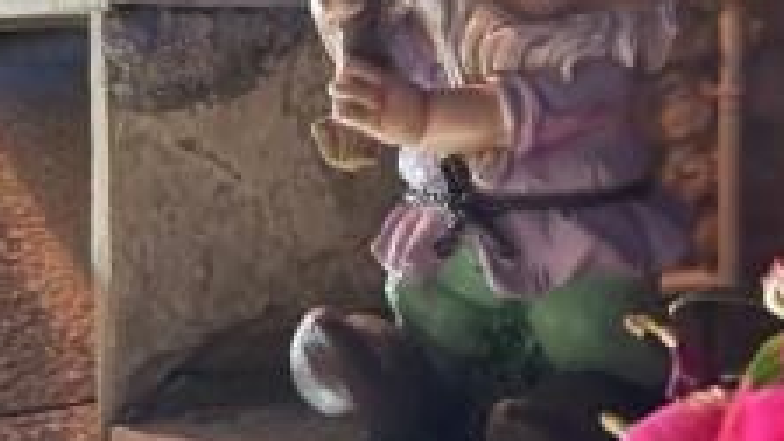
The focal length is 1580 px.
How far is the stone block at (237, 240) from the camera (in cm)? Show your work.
Opposite edges: (112, 9), (109, 423)
Physical size ≈ 29.0 cm
Size in pixels = √((112 - 109)² + (423 - 9)²) = 414 px
Depth = focal length · physical size / size in pixels = 1580 · 29.0 / 414 = 110.7 cm
